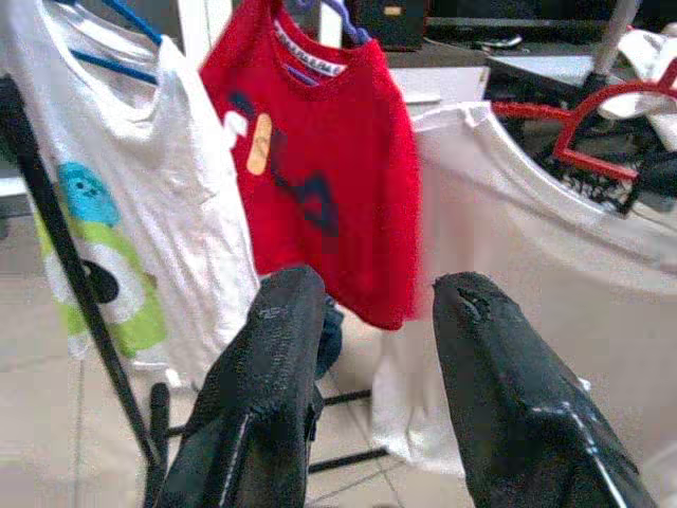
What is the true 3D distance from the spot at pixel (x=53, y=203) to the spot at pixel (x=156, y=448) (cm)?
56.1 cm.
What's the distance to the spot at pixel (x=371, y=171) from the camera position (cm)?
42.9 cm.
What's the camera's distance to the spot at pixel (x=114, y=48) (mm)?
371 mm.
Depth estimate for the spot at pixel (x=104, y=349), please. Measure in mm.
621 mm.
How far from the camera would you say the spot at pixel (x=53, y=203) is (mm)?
476 mm.
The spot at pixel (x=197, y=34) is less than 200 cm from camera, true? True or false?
True.
